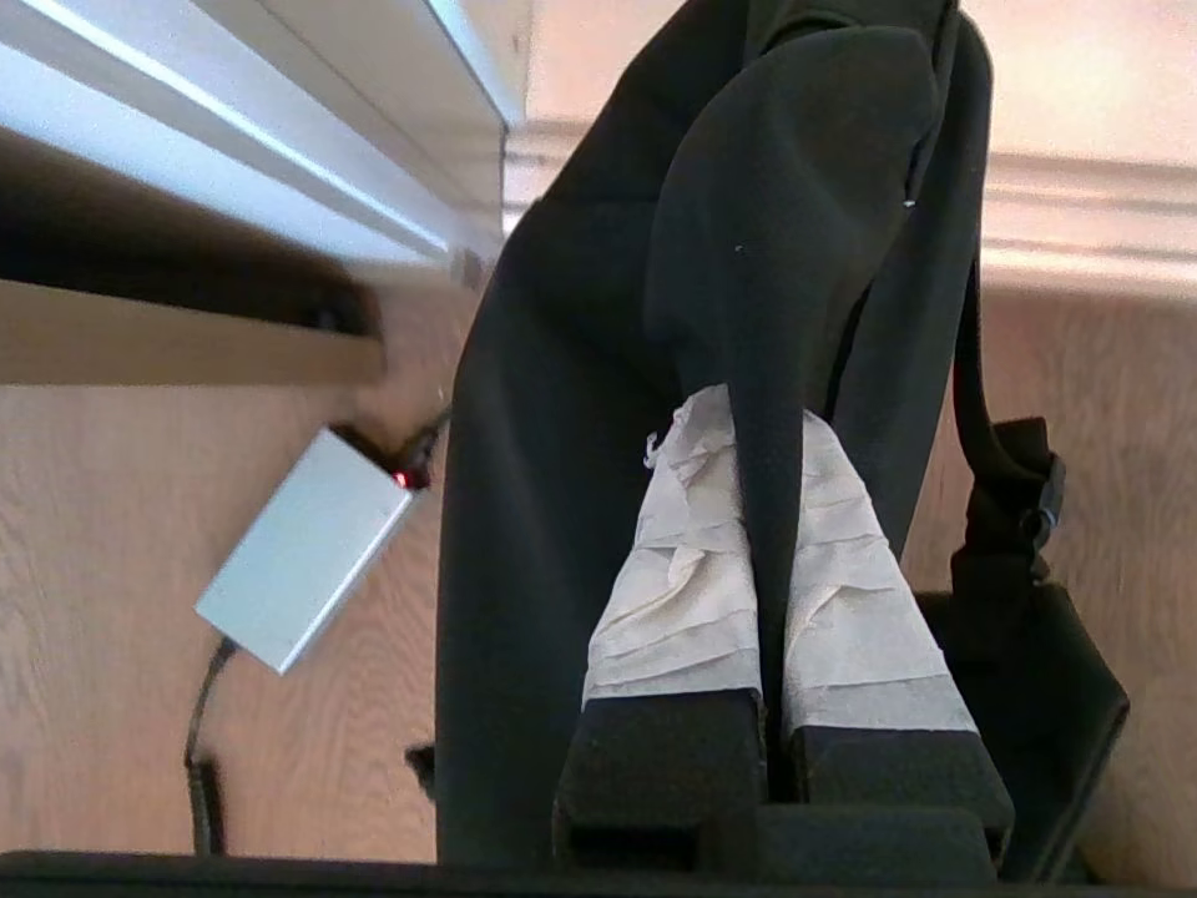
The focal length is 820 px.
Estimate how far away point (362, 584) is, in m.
0.78
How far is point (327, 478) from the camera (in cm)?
71.3
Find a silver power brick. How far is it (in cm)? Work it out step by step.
Location: (299, 549)
Edges: (237, 645), (372, 460)
Size in pixels = sqrt((372 - 237)^2 + (645 - 460)^2) = 229 px
True size: about 21.1 cm
Depth = focal length * true size / size in pixels = 820 * 21.1 / 229 = 75.6 cm
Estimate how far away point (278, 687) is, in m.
0.78
